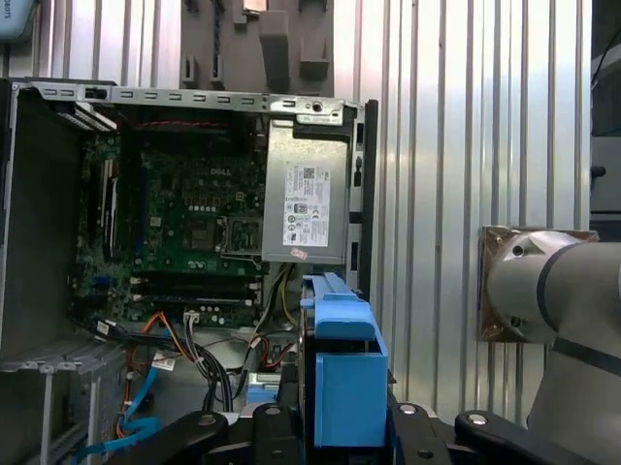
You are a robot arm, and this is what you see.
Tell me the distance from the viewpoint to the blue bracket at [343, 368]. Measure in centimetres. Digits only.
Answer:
10.8
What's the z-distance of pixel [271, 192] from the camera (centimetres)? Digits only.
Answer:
36.6
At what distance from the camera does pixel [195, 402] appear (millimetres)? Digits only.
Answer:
514
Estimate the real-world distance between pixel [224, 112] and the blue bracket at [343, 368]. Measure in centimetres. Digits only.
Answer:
31.0
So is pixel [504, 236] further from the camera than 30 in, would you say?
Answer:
No.
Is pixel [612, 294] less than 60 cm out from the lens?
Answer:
Yes.
